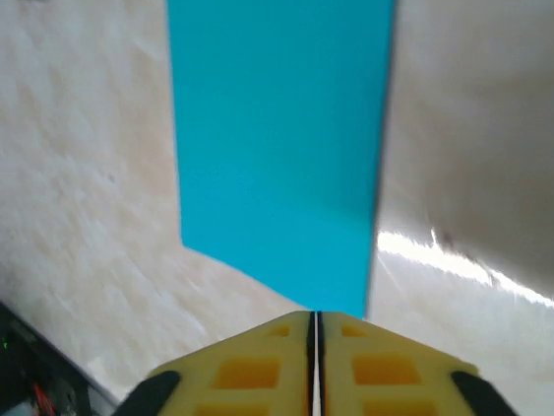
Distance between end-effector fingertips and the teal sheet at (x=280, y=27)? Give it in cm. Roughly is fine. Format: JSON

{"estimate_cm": 9}

